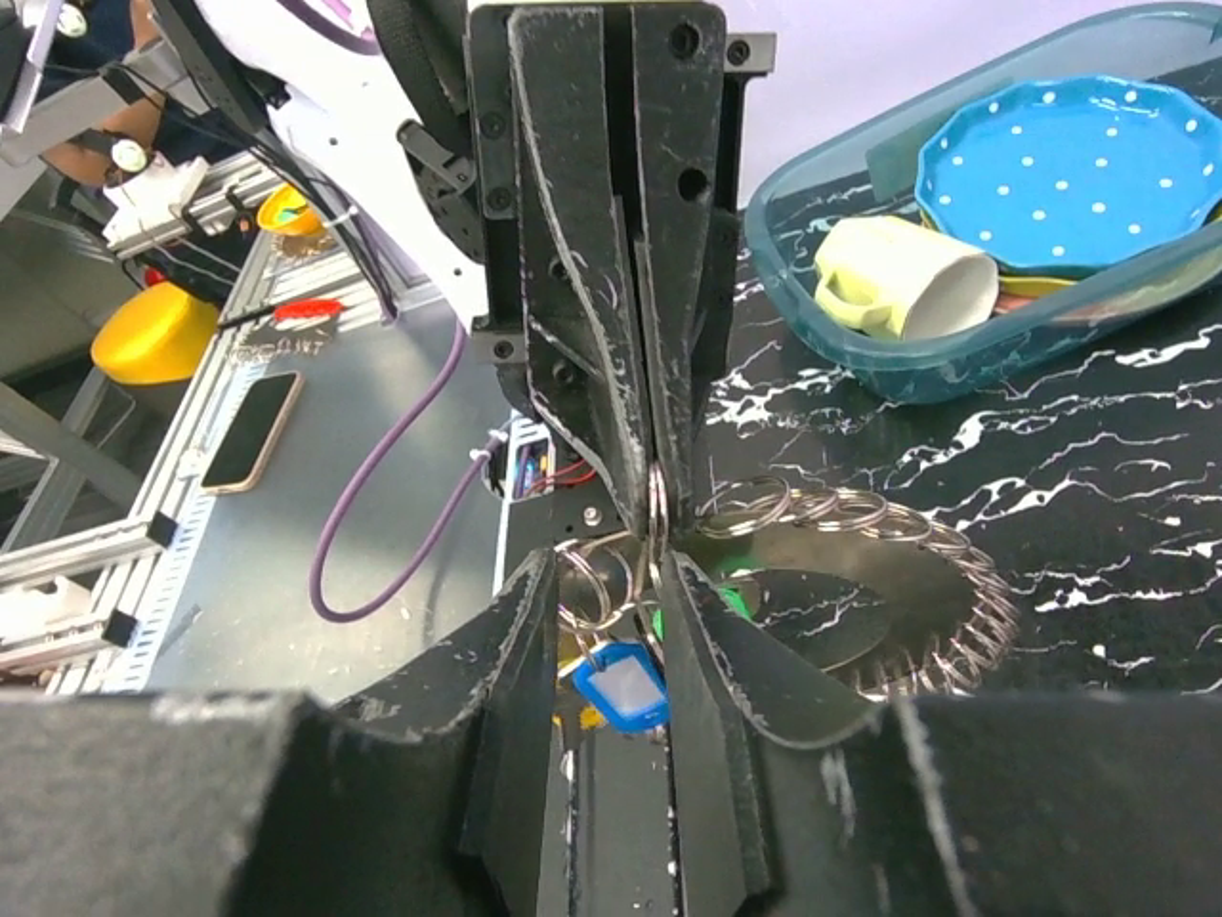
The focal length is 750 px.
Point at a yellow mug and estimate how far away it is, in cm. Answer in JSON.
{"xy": [898, 277], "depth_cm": 48.5}
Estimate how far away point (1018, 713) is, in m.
0.034
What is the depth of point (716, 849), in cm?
7.2
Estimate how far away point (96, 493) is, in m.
2.233
